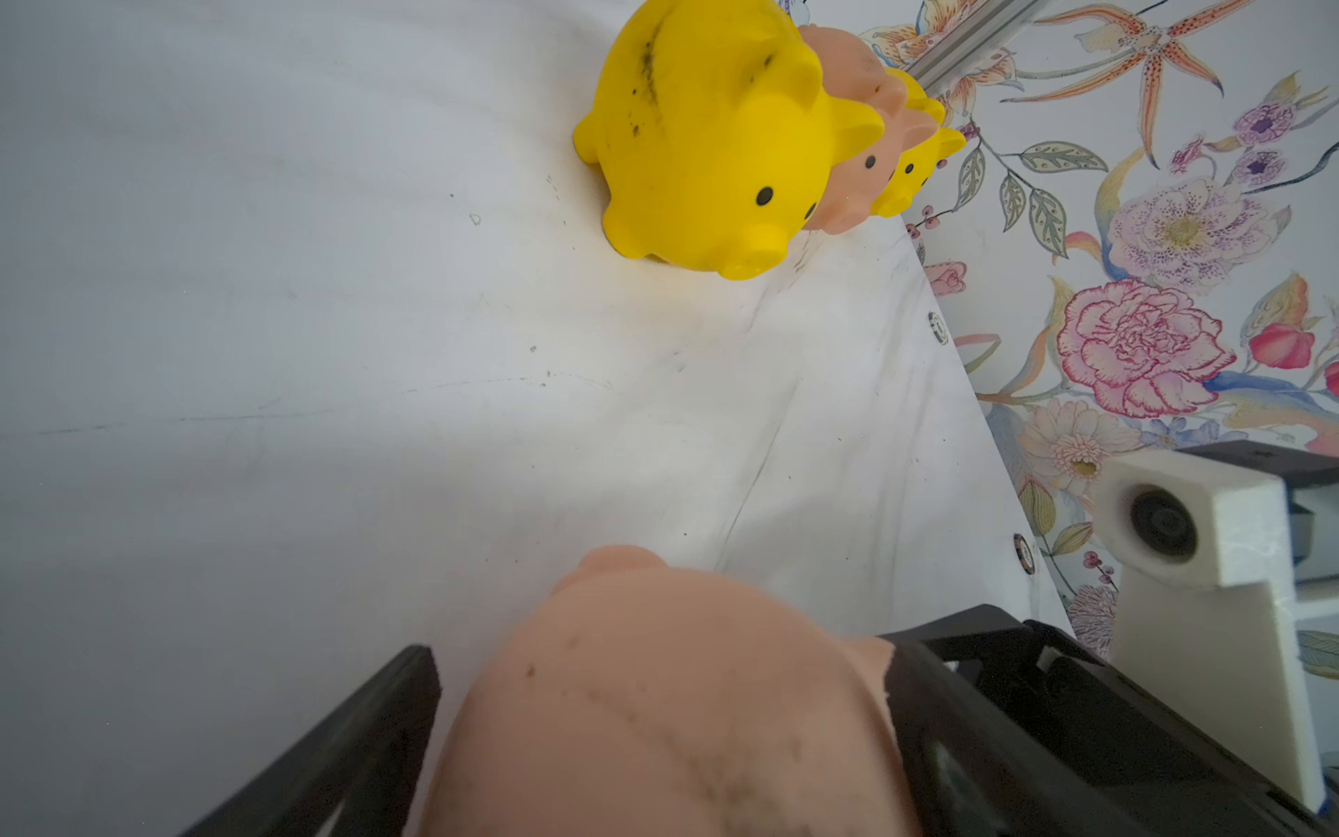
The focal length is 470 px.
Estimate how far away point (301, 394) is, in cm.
12.5
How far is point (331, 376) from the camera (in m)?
0.131
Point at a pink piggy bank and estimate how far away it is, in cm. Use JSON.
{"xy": [858, 79], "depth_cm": 25.9}
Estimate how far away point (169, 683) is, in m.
0.095
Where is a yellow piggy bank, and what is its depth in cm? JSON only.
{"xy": [713, 132], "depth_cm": 17.0}
